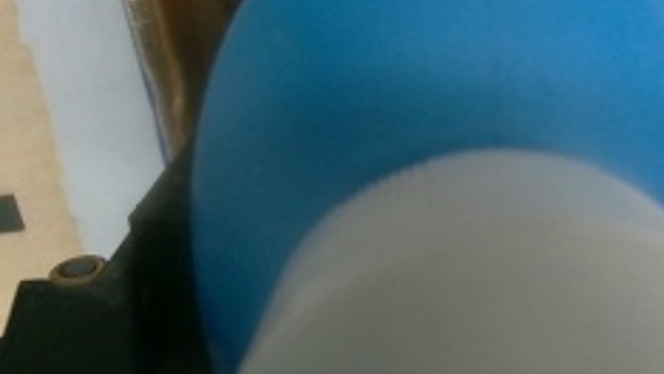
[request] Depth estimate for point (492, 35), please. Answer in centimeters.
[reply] About 7.7 centimetres.
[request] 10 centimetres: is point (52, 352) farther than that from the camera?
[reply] No.
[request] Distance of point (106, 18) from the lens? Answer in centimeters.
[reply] About 27.6 centimetres.
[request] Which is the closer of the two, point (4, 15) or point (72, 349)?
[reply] Point (72, 349).
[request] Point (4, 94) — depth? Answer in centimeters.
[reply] About 30.4 centimetres.
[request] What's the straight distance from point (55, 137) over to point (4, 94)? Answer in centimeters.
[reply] About 3.5 centimetres.
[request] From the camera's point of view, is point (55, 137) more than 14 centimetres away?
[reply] Yes.
